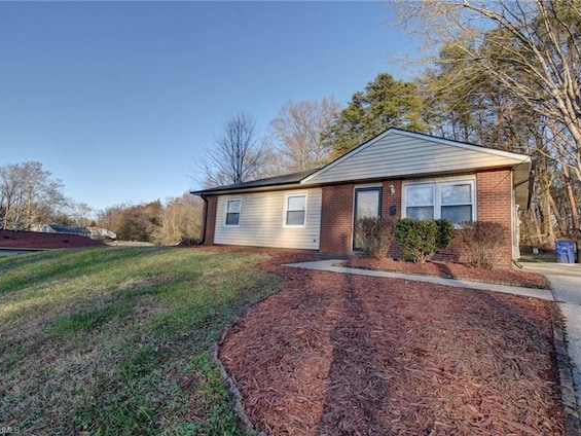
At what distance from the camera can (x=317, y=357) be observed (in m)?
2.16

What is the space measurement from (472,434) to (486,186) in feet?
23.3

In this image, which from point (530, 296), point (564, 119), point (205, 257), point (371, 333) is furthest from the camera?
point (564, 119)

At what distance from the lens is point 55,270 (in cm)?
735

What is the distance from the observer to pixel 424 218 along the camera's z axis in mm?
7819

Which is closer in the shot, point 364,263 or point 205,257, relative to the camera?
point 364,263

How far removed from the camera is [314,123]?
81.7 feet

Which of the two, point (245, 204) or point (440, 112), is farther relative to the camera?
point (440, 112)

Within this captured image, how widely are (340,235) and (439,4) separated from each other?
9023 millimetres

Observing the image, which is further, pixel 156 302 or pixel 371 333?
pixel 156 302

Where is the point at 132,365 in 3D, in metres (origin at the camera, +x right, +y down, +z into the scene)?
(-1.31, 1.23, 2.48)

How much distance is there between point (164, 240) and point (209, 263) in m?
15.7

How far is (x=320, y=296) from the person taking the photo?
358cm

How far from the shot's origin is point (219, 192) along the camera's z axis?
13.1 metres

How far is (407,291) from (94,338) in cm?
368

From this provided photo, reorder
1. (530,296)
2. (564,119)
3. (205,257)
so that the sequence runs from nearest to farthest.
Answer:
(530,296) → (205,257) → (564,119)

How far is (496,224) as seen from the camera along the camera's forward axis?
552 centimetres

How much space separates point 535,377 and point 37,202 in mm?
51039

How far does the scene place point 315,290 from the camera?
391cm

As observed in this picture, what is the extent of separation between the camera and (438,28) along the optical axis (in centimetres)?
1060

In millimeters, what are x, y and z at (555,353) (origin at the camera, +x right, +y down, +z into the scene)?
(2130, 1084, 2207)

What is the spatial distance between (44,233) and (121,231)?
890 centimetres

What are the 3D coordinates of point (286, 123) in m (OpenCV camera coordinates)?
(-0.30, -8.17, 25.11)
